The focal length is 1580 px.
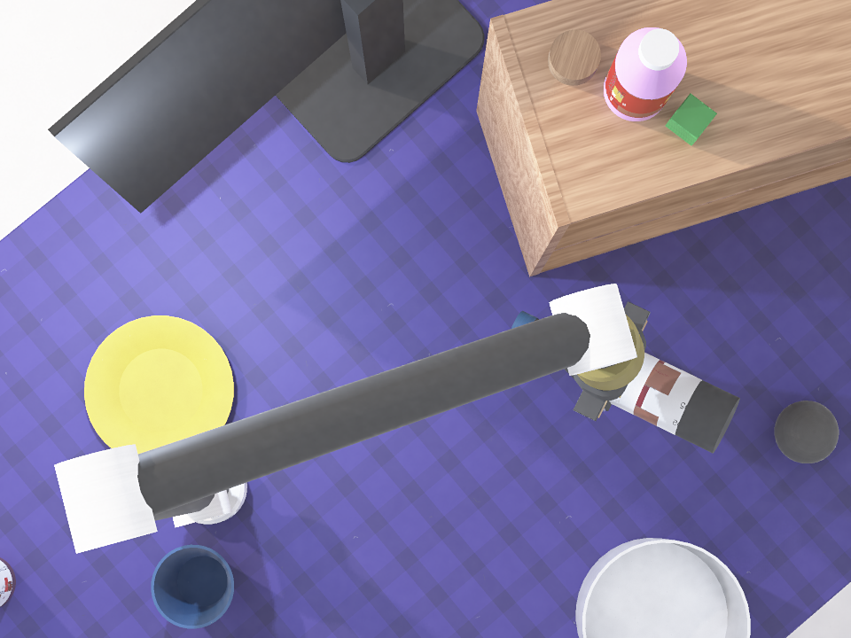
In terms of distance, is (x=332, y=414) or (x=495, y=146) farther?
(x=495, y=146)

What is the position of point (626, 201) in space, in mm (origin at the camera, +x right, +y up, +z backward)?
(173, 101, -1363)

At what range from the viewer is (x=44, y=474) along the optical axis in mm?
1703

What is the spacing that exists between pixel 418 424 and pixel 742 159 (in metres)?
0.509

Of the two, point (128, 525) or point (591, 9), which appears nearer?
point (128, 525)

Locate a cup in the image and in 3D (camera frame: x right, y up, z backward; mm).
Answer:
(192, 587), at (-248, -286, -1688)

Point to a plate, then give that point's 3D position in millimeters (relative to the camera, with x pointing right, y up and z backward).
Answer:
(157, 384), at (-289, -70, -1708)

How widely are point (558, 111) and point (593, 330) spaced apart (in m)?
0.207

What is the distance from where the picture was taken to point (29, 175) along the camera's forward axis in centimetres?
246.3

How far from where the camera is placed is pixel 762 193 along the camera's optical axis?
5.645ft

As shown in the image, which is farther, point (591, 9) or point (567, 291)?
point (567, 291)

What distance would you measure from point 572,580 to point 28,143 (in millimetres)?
1227

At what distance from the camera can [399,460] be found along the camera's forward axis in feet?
5.593

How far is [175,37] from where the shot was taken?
1229mm

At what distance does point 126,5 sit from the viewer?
8.162 feet

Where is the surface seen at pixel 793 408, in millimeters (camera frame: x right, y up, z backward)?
(387, -94, -1663)

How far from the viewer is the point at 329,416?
3.850ft

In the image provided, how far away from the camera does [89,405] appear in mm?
1694

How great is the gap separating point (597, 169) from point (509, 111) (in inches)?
4.94
